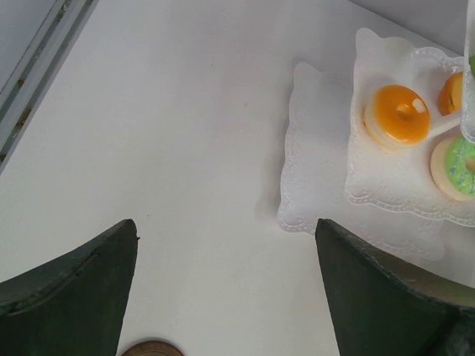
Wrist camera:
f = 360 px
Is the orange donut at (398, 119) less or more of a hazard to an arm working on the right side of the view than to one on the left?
more
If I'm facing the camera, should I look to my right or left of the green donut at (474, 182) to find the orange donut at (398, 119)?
right
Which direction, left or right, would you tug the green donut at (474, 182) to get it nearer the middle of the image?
left
